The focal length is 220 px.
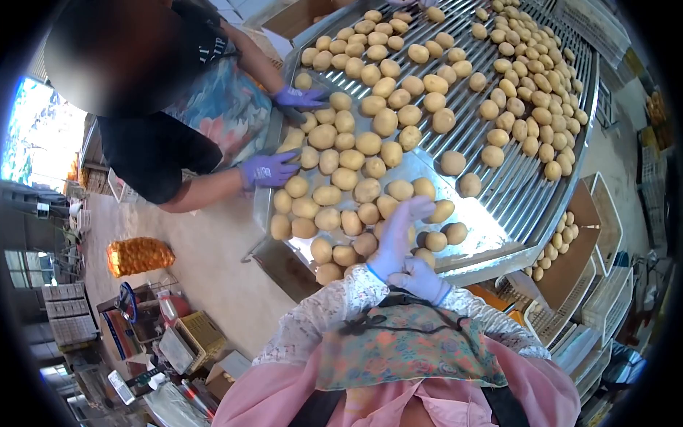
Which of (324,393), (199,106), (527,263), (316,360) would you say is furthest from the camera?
(527,263)

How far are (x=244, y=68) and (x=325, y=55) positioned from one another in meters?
0.261

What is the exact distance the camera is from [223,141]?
409 mm

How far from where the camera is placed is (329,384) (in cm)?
18.9

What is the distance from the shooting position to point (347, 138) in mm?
545

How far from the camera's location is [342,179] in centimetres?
57.6

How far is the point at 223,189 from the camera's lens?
1.621 ft

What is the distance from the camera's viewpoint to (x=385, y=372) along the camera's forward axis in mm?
195

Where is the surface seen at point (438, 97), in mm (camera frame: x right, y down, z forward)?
(265, -313, 507)

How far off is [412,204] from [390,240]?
7.4 centimetres

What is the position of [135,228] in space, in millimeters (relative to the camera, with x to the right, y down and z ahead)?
(-2267, 185, 1681)

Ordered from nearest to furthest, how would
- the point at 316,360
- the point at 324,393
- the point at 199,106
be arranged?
the point at 324,393
the point at 316,360
the point at 199,106

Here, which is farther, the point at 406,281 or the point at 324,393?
the point at 406,281

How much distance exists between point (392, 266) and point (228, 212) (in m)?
1.412

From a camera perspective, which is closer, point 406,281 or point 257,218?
point 406,281

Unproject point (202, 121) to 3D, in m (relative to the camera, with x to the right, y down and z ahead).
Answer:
(-0.264, -0.172, 0.339)

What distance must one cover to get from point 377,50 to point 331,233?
576mm

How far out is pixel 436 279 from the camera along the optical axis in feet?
1.299

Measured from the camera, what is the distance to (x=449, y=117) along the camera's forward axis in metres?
0.502

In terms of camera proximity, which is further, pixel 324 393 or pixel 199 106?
pixel 199 106

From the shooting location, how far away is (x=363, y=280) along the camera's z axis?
0.372 m

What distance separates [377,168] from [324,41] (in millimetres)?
488

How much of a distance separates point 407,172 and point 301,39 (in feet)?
1.917
